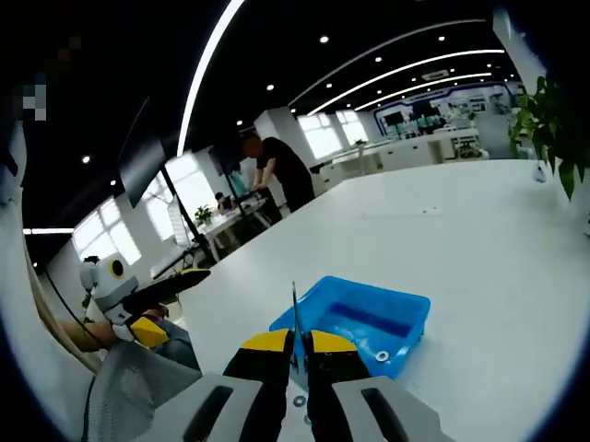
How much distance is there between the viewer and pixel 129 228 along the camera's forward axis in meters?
3.089

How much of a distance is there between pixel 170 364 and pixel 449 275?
46.6 centimetres

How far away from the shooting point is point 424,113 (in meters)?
3.304

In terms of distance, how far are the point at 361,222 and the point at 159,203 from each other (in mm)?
4428

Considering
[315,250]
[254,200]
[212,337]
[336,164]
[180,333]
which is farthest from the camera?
[336,164]

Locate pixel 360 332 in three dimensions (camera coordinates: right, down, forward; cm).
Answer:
(8.2, 12.6, 22.3)

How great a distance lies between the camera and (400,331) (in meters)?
0.193

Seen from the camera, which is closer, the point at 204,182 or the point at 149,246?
the point at 149,246

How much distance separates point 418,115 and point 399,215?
5073mm

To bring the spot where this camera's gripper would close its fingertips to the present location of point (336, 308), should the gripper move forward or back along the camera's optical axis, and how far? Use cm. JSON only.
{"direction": "forward", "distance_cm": 15.7}

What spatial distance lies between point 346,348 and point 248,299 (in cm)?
38.0

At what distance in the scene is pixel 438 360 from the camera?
13.6cm

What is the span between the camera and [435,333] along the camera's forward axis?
0.547 ft

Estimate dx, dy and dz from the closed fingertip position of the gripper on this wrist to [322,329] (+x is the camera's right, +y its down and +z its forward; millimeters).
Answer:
(31, 72, 133)

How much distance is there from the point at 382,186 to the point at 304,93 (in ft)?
13.056

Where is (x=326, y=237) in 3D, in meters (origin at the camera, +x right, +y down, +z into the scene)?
(0.083, 0.002, 0.553)

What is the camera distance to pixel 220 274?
0.639 meters

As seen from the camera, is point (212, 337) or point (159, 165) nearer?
point (212, 337)

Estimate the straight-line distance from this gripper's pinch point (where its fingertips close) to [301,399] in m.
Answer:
0.133

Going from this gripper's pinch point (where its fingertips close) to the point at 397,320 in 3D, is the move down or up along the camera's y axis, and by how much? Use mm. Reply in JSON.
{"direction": "down", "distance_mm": 43}

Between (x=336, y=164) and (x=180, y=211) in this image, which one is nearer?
(x=180, y=211)

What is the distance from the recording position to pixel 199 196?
4018 millimetres

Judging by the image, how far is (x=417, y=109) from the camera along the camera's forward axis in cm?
341.8

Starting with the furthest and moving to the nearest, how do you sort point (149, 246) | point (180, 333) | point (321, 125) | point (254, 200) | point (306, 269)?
1. point (321, 125)
2. point (149, 246)
3. point (254, 200)
4. point (180, 333)
5. point (306, 269)

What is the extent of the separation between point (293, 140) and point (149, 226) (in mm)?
3669

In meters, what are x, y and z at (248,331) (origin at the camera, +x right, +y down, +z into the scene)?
(-0.090, 0.173, 0.320)

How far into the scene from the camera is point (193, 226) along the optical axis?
0.934 m
